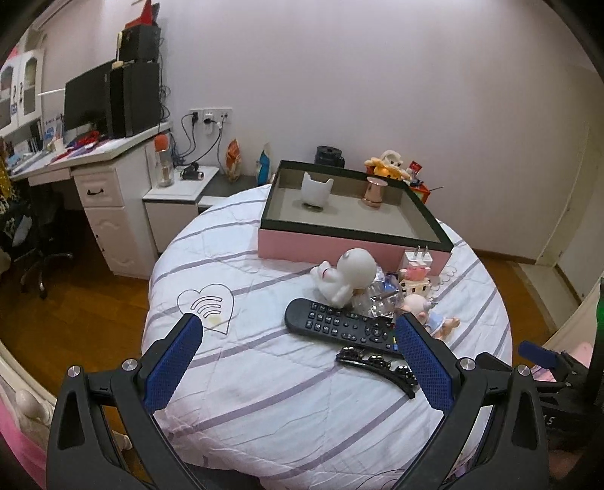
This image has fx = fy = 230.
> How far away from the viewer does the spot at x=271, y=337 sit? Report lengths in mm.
216 mm
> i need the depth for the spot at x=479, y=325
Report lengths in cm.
24.3 cm
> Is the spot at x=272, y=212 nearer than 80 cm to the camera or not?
Yes
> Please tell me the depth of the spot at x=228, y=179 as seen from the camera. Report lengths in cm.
118.2 cm
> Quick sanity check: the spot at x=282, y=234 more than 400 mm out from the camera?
No
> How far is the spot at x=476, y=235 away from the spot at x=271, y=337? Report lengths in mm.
2033 mm
